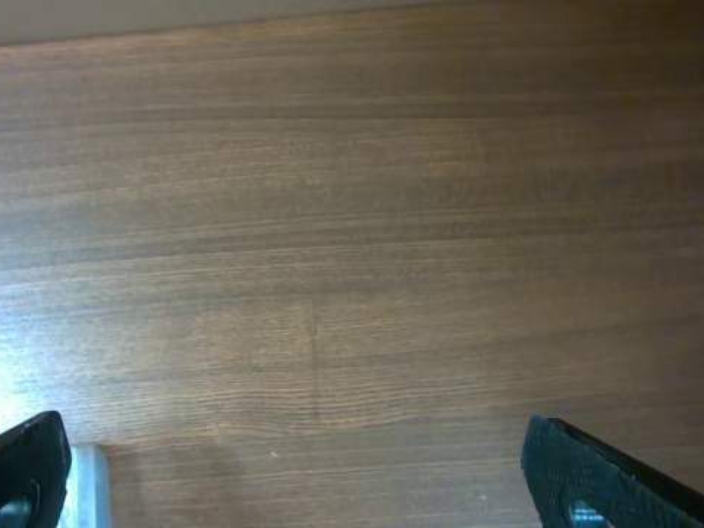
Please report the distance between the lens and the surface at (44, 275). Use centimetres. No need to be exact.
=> ~37 centimetres
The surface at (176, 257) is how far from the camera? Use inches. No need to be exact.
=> ~15 inches
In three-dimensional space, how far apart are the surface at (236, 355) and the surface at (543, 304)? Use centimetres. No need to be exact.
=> ~25 centimetres
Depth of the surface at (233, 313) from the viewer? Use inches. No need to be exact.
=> ~15 inches
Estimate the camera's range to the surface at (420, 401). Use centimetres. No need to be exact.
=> ~37 centimetres
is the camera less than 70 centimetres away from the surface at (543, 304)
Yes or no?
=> yes
